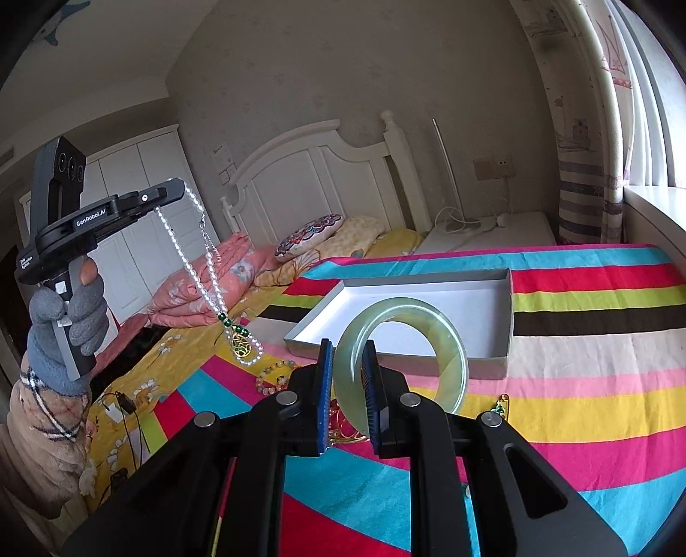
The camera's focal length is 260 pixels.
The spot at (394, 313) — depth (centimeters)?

About 12.8 centimeters.

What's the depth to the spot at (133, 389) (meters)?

Roughly 0.748 meters from the viewpoint.

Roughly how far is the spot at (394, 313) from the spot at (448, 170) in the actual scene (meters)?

Best guess: 0.997 meters.

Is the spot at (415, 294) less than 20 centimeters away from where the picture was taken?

No

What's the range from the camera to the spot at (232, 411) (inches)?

I'd estimate 11.7 inches.

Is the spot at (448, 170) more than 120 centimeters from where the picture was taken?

No

